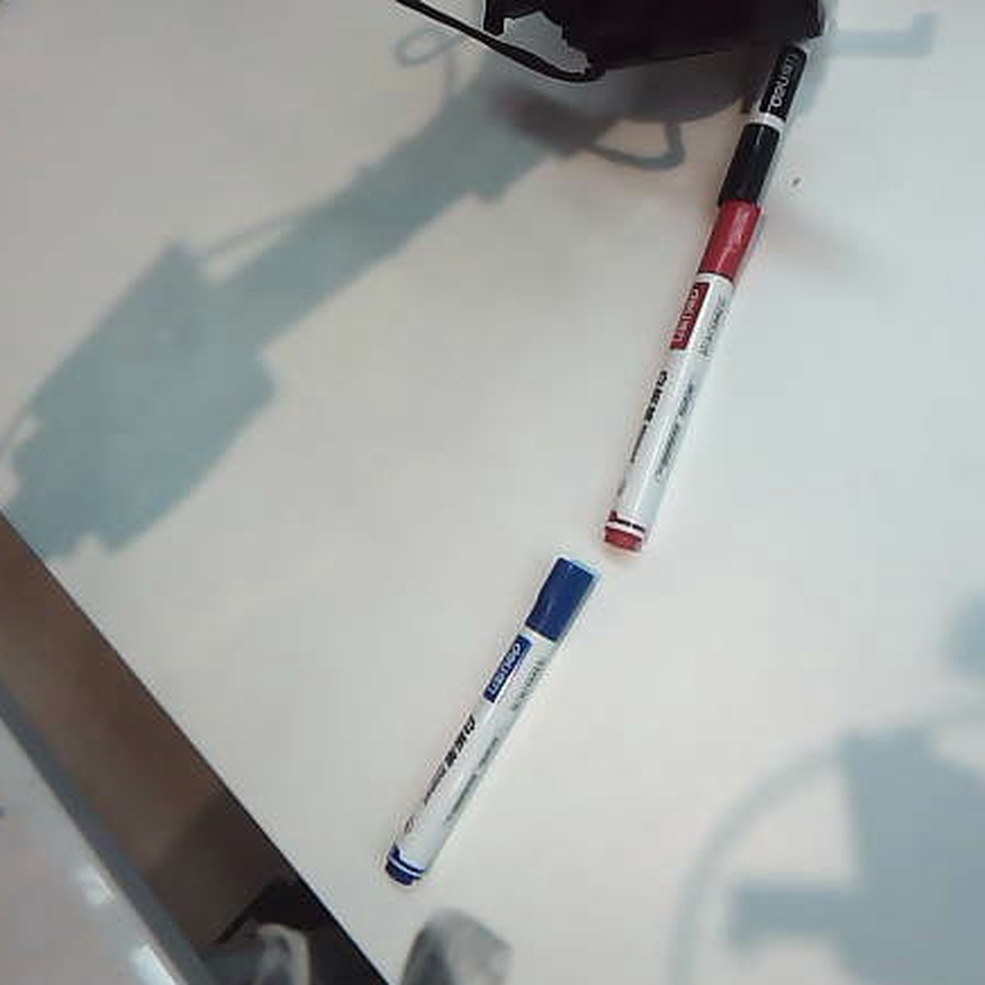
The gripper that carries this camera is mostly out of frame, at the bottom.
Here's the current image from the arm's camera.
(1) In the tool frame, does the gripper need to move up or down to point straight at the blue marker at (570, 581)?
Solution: Down
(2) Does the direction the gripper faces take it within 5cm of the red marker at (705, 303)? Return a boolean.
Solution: False
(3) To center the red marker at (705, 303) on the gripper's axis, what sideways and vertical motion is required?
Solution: Right 10.0cm, down 5.1cm
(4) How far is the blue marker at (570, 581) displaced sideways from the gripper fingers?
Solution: Right 4.8cm
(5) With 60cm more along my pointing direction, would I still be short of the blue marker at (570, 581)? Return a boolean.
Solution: False
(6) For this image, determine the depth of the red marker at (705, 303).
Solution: Approximately 40.5cm
